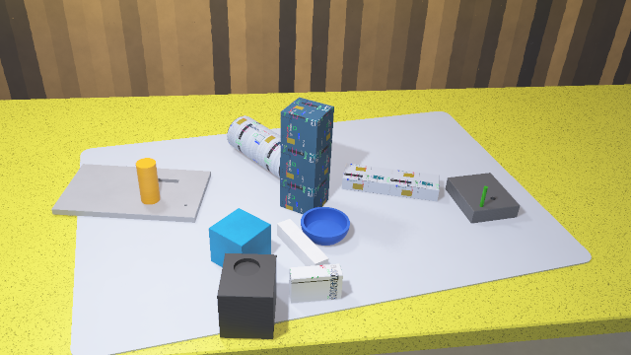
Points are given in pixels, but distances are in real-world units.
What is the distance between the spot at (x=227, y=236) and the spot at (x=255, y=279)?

89 mm

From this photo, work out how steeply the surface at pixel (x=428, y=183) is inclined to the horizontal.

2°

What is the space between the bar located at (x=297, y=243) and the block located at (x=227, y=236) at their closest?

27 mm

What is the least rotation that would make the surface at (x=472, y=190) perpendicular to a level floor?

90°

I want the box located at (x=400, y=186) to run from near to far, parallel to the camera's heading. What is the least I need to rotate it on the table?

82°

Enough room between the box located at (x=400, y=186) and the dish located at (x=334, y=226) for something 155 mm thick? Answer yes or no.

no

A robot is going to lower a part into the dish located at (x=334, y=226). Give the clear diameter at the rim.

56 mm

